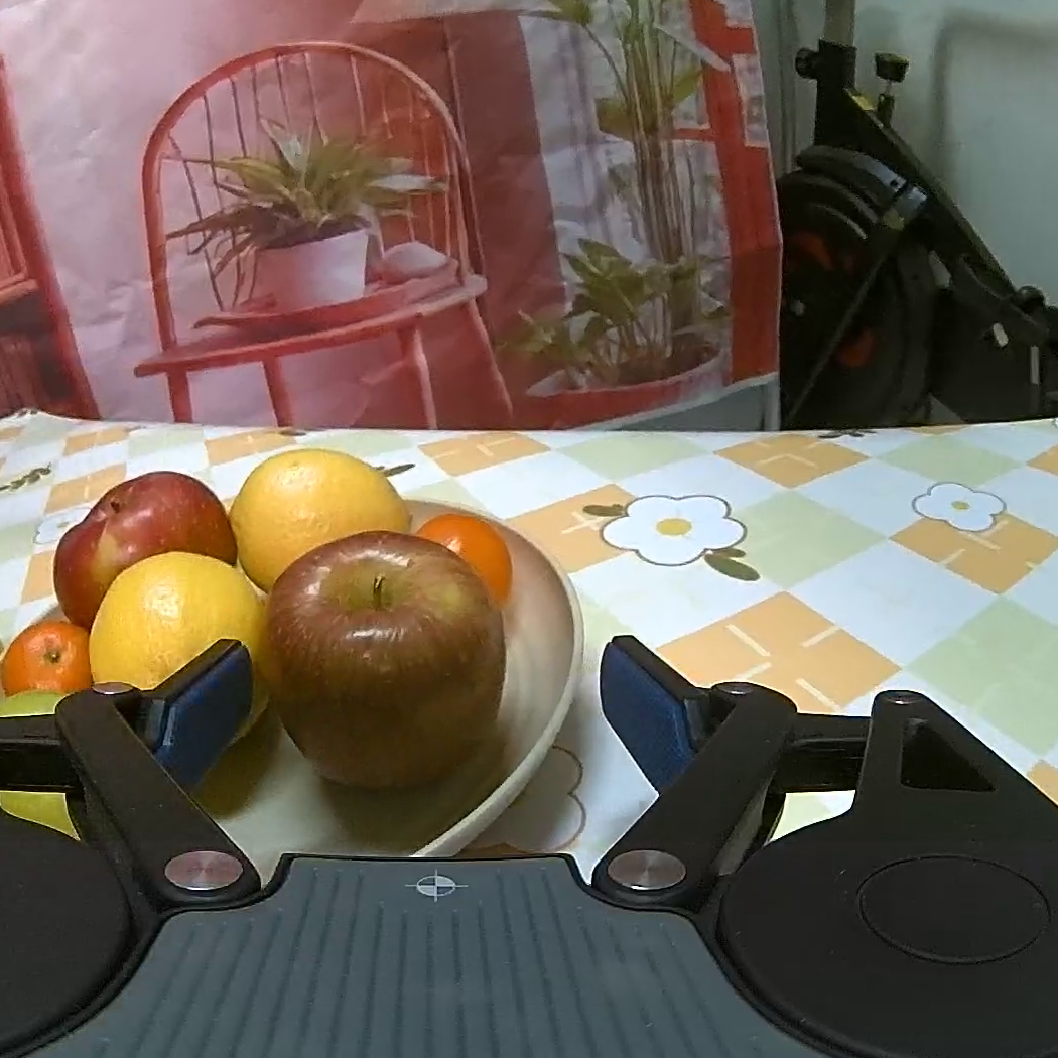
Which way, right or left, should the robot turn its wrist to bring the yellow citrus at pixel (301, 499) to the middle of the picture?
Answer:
left
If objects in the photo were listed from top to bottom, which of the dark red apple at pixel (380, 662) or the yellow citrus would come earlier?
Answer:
the yellow citrus
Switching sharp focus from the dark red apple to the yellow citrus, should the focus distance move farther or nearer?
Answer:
farther
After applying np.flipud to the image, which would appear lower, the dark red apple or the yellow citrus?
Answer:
the yellow citrus
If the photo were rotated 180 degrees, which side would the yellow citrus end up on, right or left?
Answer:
right
